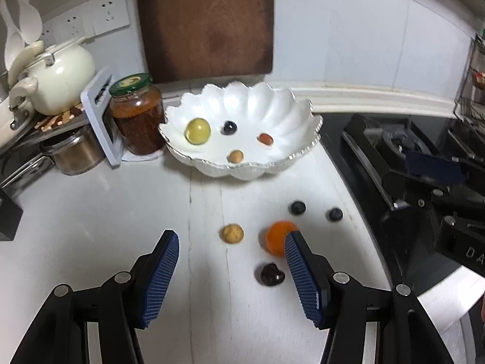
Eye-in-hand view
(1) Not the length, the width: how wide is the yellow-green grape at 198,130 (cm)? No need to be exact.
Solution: In reality, the yellow-green grape at 198,130 is 5 cm wide.
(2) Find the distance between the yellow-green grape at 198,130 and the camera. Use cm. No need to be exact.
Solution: The camera sees the yellow-green grape at 198,130 at a depth of 40 cm.
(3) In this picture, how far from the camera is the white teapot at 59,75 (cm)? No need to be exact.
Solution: In this image, the depth of the white teapot at 59,75 is roughly 28 cm.
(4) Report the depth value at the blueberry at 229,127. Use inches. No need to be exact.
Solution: In this image, the depth of the blueberry at 229,127 is roughly 17 in.
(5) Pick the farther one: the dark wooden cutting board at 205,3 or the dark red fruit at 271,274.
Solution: Of the dark wooden cutting board at 205,3 and the dark red fruit at 271,274, the camera is farther from the dark wooden cutting board.
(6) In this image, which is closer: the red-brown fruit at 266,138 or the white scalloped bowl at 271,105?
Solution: Comparing how far the red-brown fruit at 266,138 and the white scalloped bowl at 271,105 are from the camera, the nearer is the red-brown fruit.
